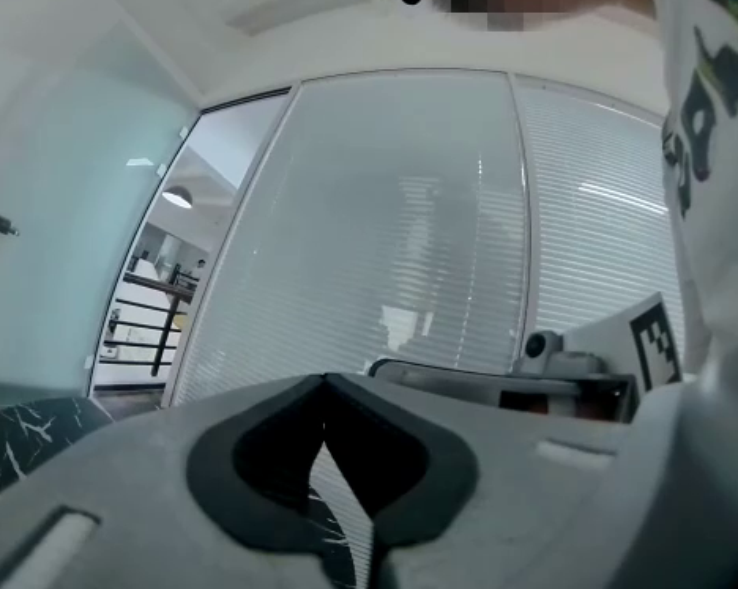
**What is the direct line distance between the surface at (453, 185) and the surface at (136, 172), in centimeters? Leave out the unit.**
175.9

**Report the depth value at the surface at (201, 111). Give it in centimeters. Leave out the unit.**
117.2

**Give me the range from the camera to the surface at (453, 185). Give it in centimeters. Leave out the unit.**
72.8

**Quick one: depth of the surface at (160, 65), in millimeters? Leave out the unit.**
721

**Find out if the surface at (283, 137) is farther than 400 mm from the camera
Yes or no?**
Yes.

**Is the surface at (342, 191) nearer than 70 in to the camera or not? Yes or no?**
Yes.

